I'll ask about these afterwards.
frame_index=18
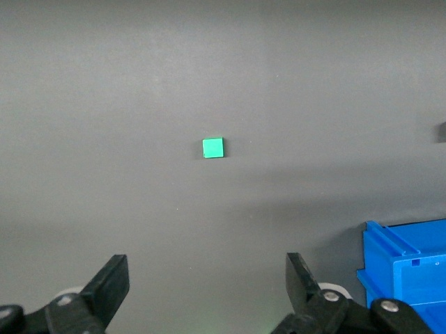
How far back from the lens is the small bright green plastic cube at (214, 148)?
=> around 543mm
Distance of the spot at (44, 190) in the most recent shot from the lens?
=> around 580mm
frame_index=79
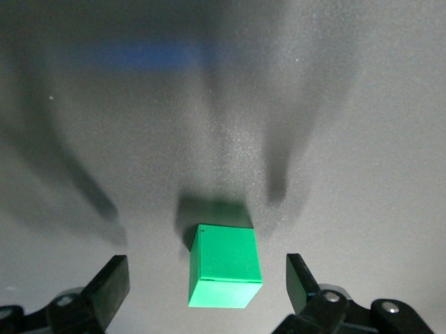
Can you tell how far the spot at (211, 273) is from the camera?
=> around 134mm
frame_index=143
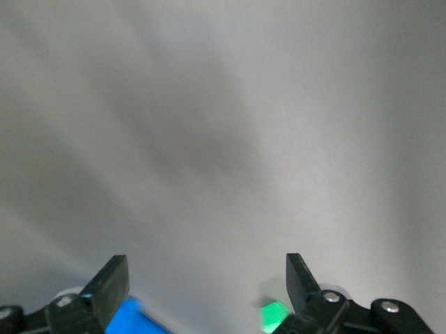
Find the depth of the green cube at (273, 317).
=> around 439mm
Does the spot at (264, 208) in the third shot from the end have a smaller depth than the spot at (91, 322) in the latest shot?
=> no
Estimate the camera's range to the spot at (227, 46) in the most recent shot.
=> around 242mm
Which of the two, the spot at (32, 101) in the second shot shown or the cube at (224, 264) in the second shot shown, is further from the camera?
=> the cube at (224, 264) in the second shot shown
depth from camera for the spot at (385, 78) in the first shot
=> around 514mm
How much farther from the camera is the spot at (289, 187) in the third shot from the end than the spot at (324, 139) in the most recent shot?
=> 269mm
